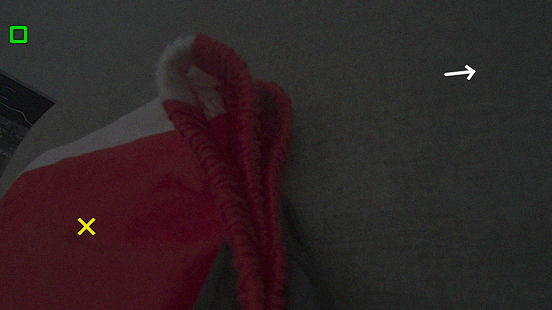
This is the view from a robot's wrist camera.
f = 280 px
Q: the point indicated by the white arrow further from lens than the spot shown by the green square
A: no
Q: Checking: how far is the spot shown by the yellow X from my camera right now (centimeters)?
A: about 14.1 centimetres
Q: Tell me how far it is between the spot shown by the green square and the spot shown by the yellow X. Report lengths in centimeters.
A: about 82.9 centimetres
